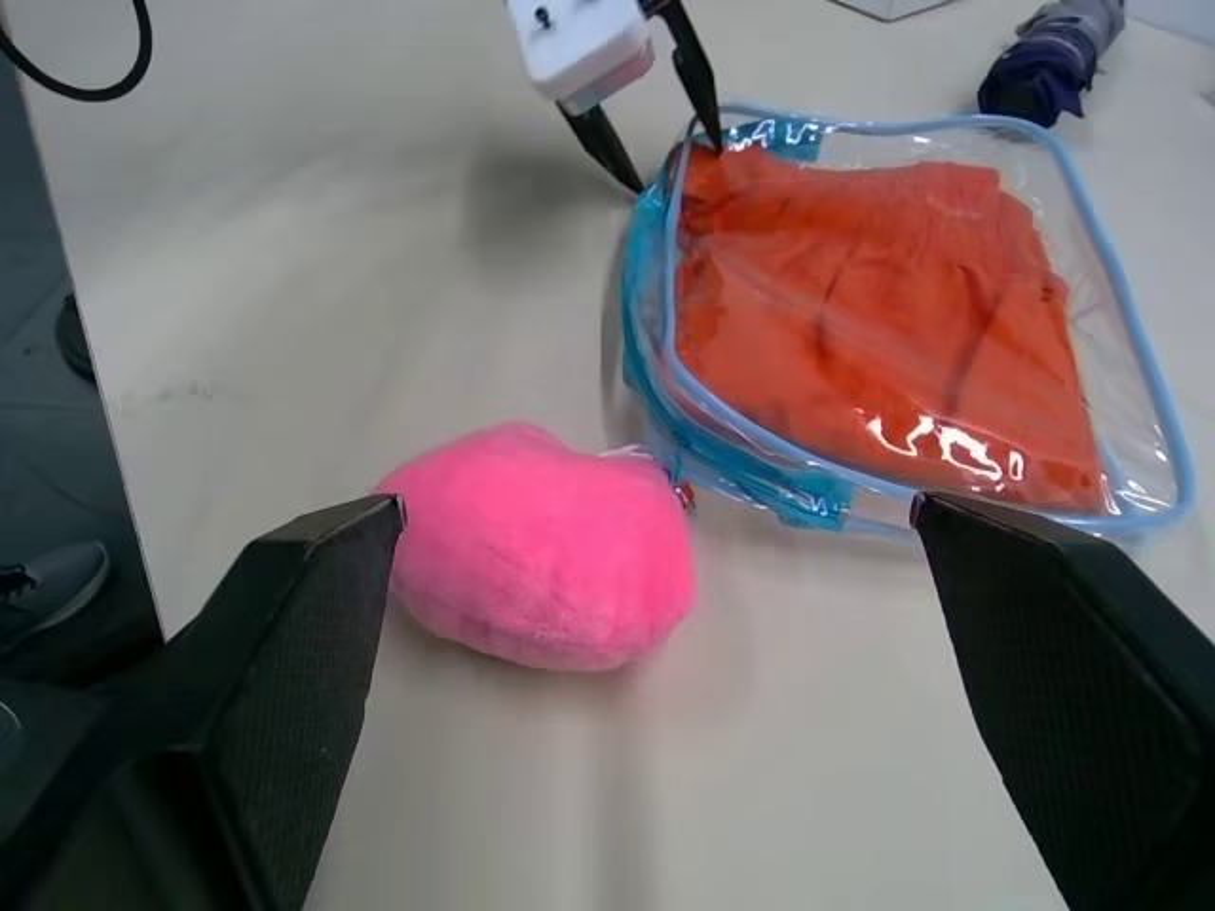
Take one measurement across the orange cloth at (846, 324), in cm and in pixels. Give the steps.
True size ≈ 15.1 cm
Edges: (679, 312), (1069, 342)
Size in the image = √((1069 - 679)² + (342 - 312)²) = 391 px
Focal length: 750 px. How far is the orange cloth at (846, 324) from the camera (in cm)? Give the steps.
Depth = focal length × true size / size in the image = 750 × 15.1 / 391 = 29.0 cm
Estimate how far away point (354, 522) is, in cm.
8.4
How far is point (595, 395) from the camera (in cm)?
28.3
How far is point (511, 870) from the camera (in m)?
0.181
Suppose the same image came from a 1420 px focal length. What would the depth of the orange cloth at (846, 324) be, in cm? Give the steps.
Depth = focal length × true size / size in the image = 1420 × 15.1 / 391 = 54.8 cm
